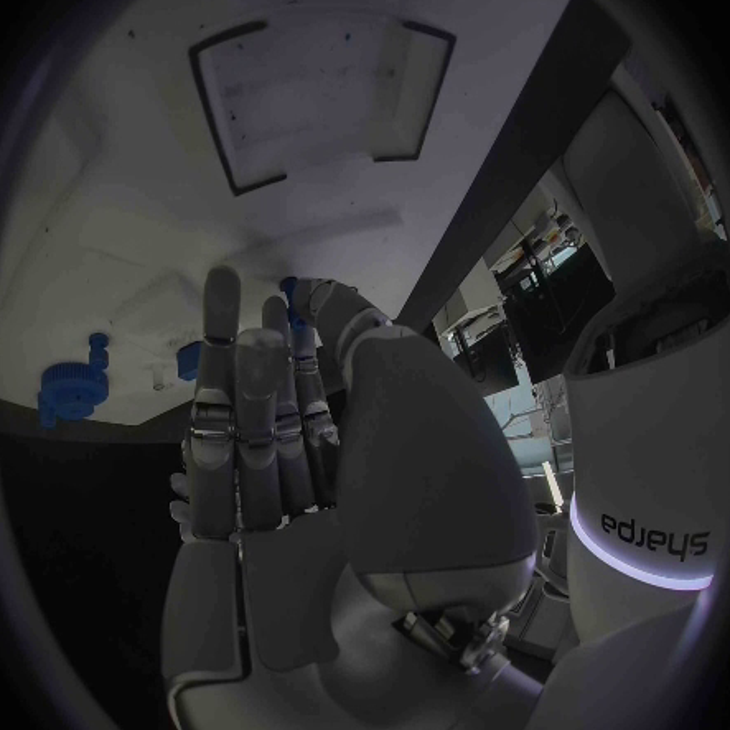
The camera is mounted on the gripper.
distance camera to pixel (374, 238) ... 124 mm.
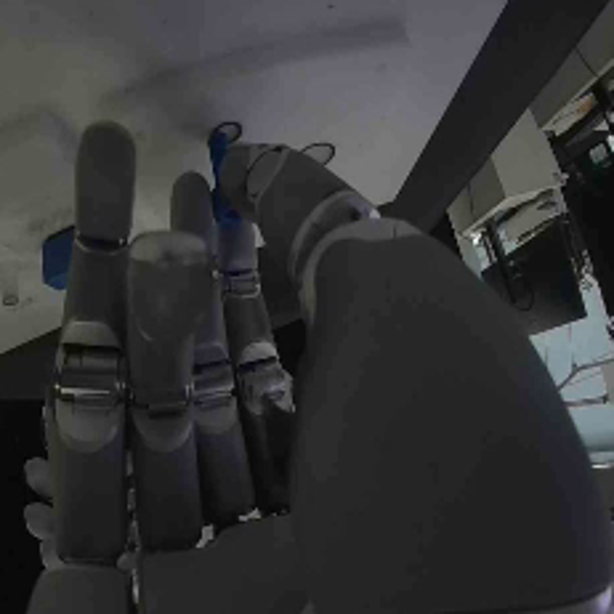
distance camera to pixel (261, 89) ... 114 mm.
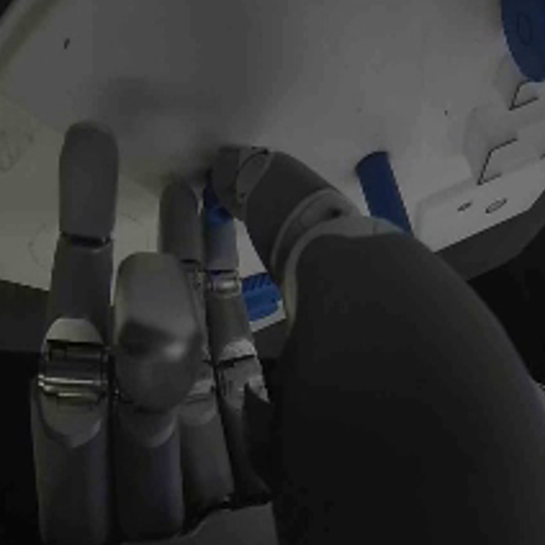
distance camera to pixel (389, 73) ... 107 mm.
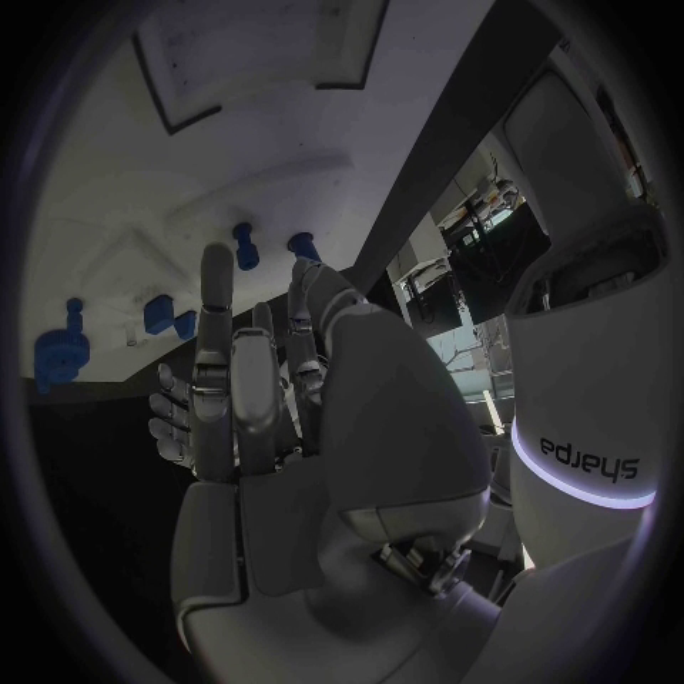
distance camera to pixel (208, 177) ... 67 mm.
